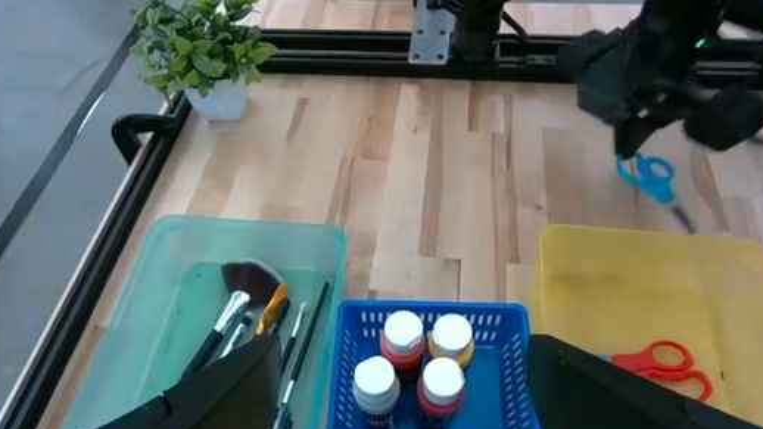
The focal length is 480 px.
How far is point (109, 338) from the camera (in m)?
0.391
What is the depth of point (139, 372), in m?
0.434
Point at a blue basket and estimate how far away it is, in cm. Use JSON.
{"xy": [497, 420], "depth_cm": 39.4}
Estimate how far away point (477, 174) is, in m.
0.539
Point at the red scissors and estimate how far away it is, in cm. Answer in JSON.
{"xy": [641, 361], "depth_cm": 40.2}
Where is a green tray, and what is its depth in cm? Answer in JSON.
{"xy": [173, 301], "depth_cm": 47.7}
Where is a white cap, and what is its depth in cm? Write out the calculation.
Pixel: (444, 381)
Opposite edges: (443, 357), (443, 404)
Size in the image = 404 − 357 = 47 px
Physical size ≈ 3.0 cm
Depth = focal length × physical size ÷ size in the image = 480 × 3.0 ÷ 47 = 30.6 cm
